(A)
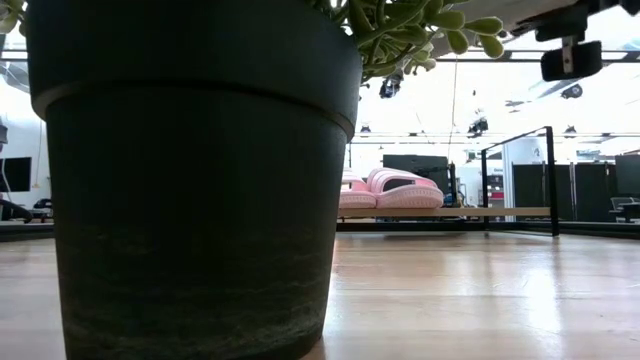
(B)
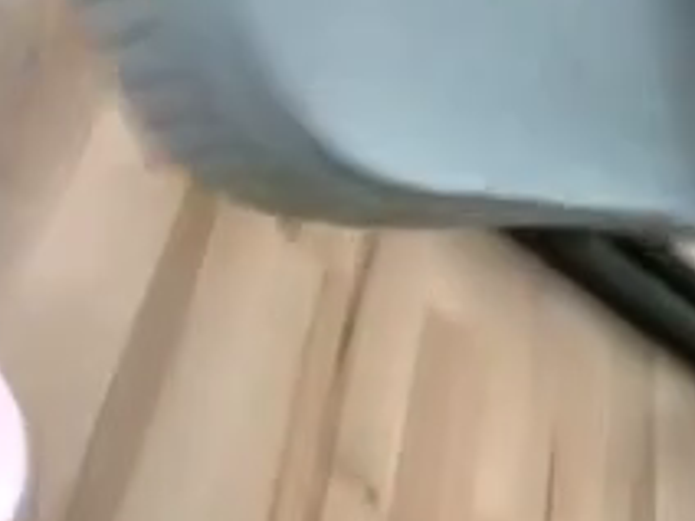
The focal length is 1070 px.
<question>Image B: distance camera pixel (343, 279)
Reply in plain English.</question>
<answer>The depth of pixel (343, 279) is 535 mm.</answer>
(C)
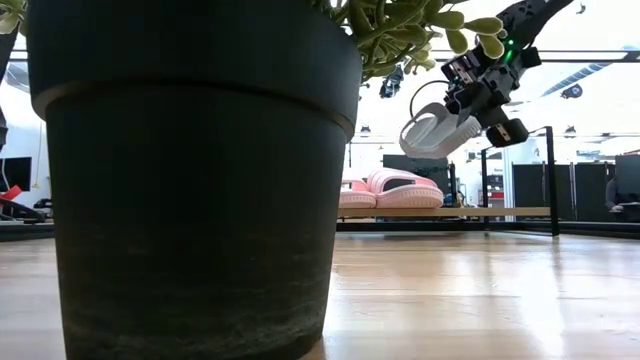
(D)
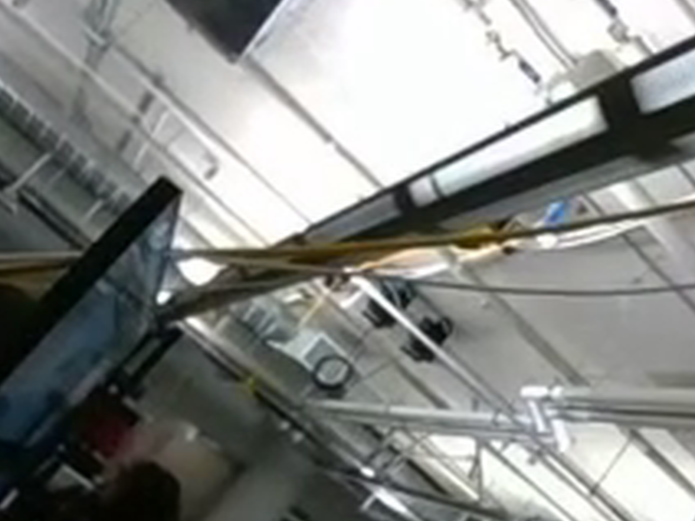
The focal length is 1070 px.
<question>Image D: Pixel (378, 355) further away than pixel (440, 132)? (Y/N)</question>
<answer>Y</answer>
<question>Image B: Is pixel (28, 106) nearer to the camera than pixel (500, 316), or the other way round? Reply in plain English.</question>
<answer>From the camera's viewpoint, the closer of pixel (500, 316) and pixel (28, 106) is pixel (28, 106).</answer>
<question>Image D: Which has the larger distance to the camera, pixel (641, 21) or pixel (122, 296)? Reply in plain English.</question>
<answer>Looking at pixel (641, 21) and pixel (122, 296), the one further back is pixel (641, 21).</answer>
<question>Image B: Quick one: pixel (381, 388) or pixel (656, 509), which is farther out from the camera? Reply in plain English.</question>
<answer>Between pixel (656, 509) and pixel (381, 388), the object deeper in the scene is pixel (656, 509).</answer>
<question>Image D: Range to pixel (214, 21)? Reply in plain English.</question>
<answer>The depth of pixel (214, 21) is 4041 mm.</answer>
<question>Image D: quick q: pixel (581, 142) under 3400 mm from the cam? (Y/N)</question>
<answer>Y</answer>
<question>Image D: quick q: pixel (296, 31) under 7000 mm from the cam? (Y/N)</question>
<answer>Y</answer>
